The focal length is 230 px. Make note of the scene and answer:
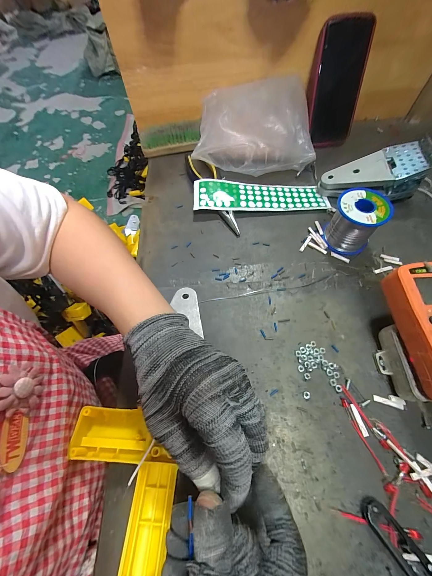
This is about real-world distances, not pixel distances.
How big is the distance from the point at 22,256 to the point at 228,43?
452 millimetres

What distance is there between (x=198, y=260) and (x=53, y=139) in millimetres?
2465

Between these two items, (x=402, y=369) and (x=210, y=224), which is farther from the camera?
(x=210, y=224)

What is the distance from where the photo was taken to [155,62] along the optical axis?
1.288ft

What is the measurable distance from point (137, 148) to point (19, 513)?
1.907m

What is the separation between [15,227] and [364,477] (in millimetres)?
395

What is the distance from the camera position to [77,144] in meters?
2.016

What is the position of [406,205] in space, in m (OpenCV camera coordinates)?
(0.309, -0.134, 0.378)

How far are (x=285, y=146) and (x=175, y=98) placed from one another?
23.2cm

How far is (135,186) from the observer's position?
1.528 m

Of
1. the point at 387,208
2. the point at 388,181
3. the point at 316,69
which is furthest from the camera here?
the point at 316,69

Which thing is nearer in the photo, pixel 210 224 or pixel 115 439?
pixel 115 439

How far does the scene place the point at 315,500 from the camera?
21.3 centimetres

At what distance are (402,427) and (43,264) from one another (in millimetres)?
406

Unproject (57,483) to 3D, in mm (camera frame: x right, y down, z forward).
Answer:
(-124, 154, 183)

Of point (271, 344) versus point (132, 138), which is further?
point (132, 138)

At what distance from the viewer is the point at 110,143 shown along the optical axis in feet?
6.287

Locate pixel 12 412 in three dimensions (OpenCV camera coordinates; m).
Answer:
(-0.150, 0.092, 0.172)

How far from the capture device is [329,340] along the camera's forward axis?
0.921 feet

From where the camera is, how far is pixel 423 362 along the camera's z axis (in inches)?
8.36

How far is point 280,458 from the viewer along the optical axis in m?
0.228

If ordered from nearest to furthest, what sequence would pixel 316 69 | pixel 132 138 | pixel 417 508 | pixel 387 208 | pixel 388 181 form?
pixel 417 508 → pixel 387 208 → pixel 388 181 → pixel 316 69 → pixel 132 138

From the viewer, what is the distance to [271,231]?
365 mm
